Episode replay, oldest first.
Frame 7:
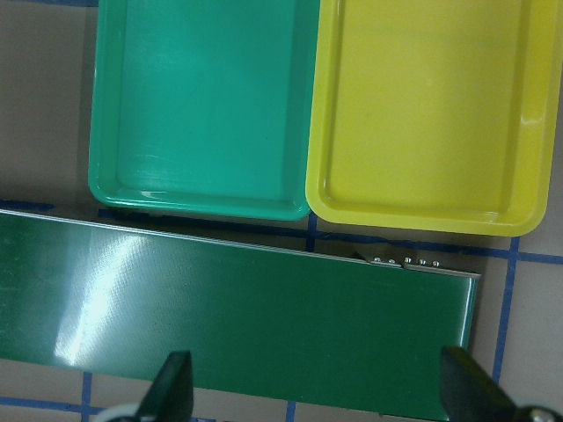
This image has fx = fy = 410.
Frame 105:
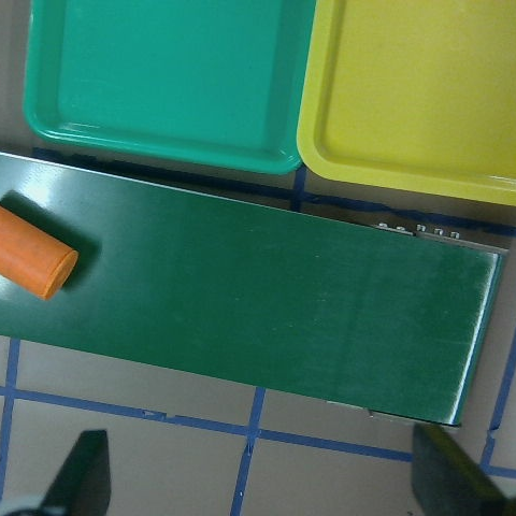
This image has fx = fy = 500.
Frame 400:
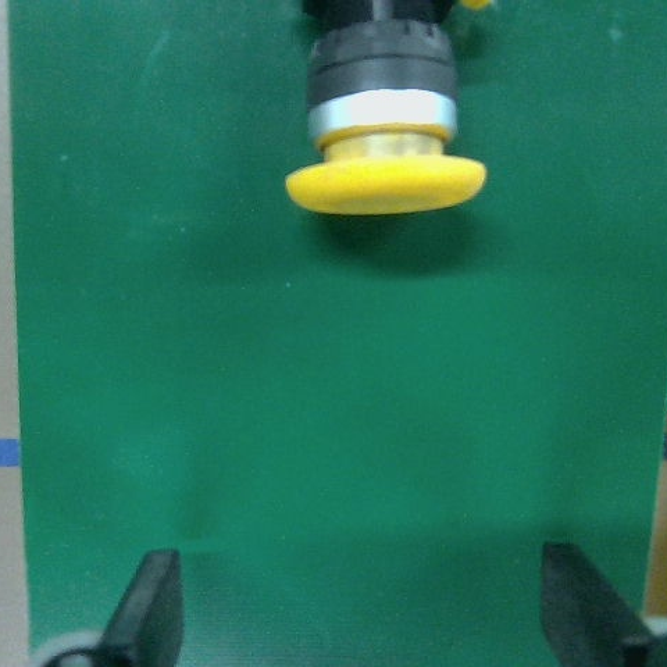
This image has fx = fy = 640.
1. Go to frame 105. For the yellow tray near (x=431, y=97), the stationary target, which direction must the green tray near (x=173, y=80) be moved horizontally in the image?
right
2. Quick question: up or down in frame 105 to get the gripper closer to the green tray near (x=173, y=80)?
up
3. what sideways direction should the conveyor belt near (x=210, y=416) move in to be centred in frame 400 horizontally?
right
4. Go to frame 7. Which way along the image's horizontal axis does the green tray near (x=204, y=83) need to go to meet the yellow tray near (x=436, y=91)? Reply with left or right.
right
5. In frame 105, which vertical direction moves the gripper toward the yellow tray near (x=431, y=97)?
up
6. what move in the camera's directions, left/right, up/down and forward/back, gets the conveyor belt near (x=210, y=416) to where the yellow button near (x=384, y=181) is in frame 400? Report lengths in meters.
0.037 right, 0.047 up, 0.032 back
